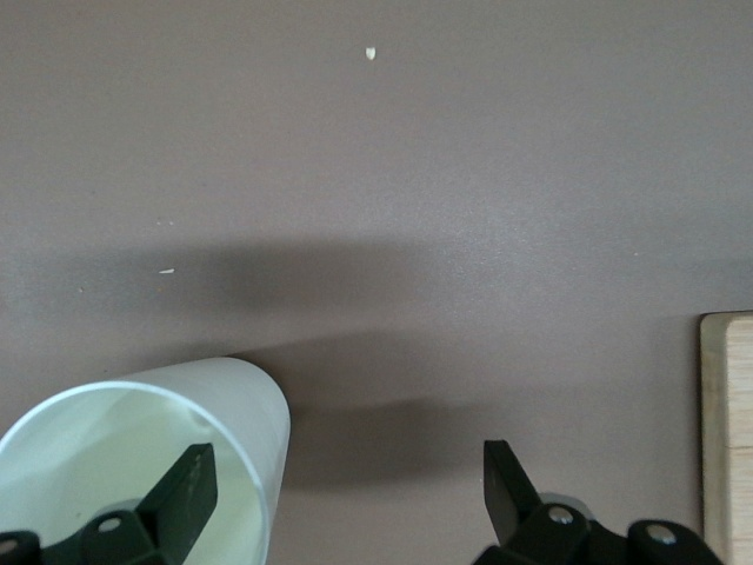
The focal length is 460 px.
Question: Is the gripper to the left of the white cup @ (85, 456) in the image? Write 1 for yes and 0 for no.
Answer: 0

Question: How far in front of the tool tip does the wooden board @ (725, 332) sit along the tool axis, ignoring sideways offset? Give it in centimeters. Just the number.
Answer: 2.0

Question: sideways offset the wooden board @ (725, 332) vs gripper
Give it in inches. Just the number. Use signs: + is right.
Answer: 5.9

